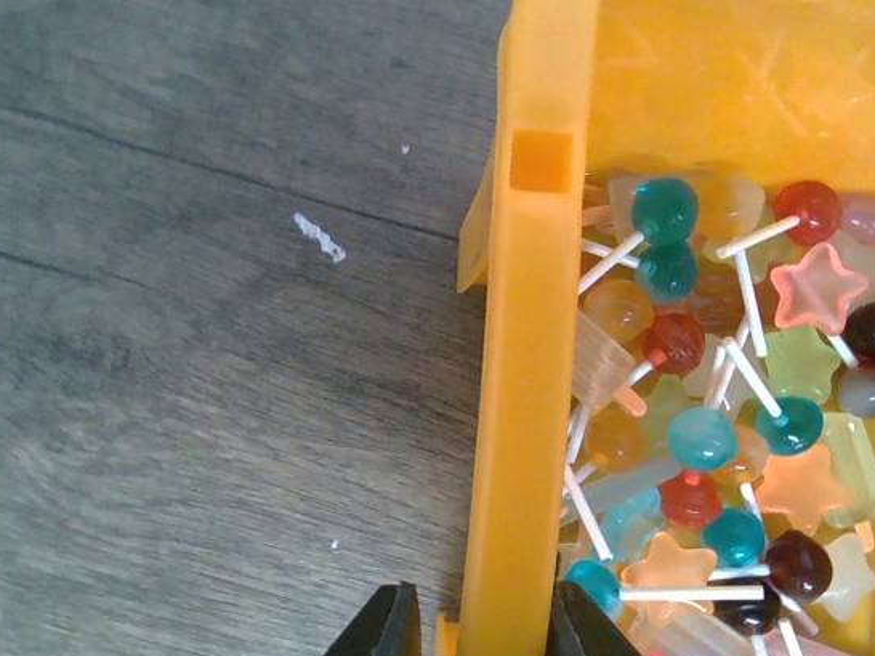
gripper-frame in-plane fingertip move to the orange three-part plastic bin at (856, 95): right 68 mm, up 73 mm
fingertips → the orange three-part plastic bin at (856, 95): 113 mm
